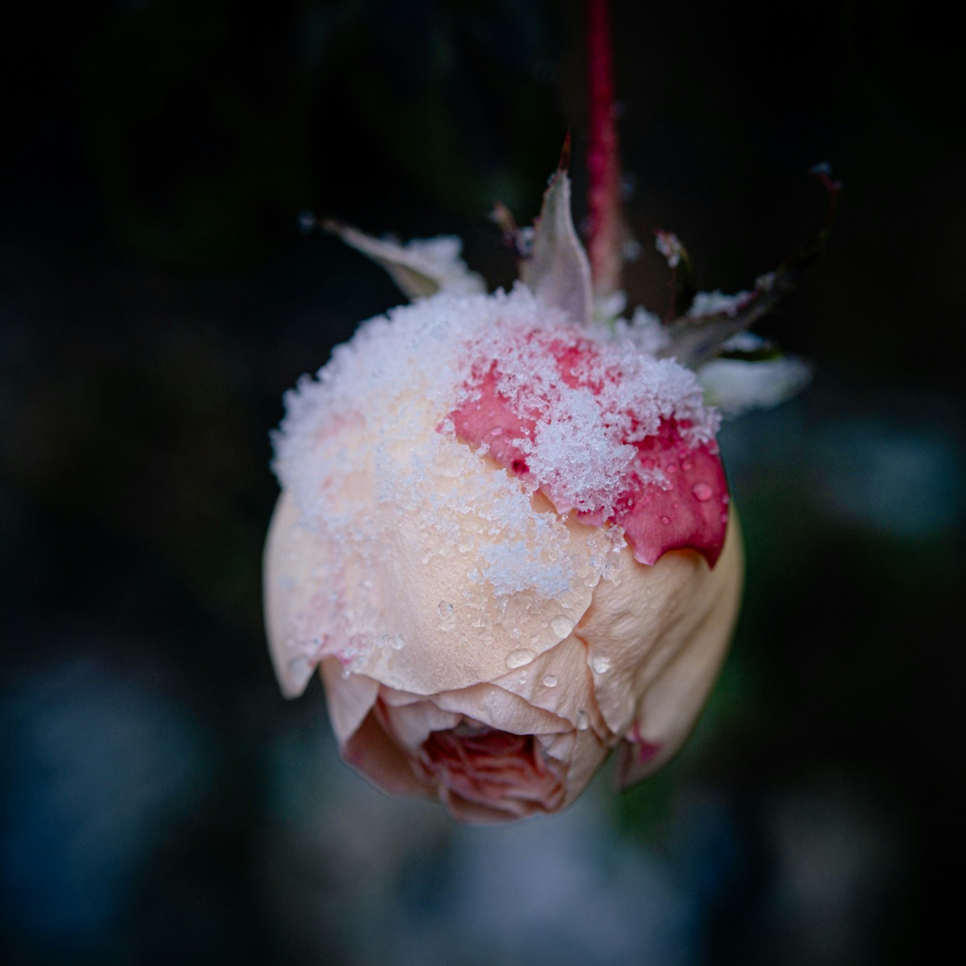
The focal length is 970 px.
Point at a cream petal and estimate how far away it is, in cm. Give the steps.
Position in the image: (420, 588)
Edges: (267, 608), (620, 556)
Span in the image = √((620 − 267)² + (608 − 556)²) = 357 px
Real span ≈ 3.6 cm
Distance = focal length × real span ÷ span in the image = 970 × 3.6 ÷ 357 = 9.8 cm
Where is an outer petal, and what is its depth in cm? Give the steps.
Position in the image: (659, 626)
Edges: (599, 704), (737, 522)
Span in the image = √((737 − 599)² + (704 − 522)²) = 228 px
Real span ≈ 2.4 cm
Distance = focal length × real span ÷ span in the image = 970 × 2.4 ÷ 228 = 10.2 cm
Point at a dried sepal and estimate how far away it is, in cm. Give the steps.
Position in the image: (755, 301)
Edges: (680, 361), (840, 187)
Span in the image = √((840 − 680)² + (361 − 187)²) = 236 px
Real span ≈ 2.7 cm
Distance = focal length × real span ÷ span in the image = 970 × 2.7 ÷ 236 = 11.1 cm
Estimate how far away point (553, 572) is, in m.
0.094
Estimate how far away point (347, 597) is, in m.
0.103
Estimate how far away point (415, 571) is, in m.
0.096
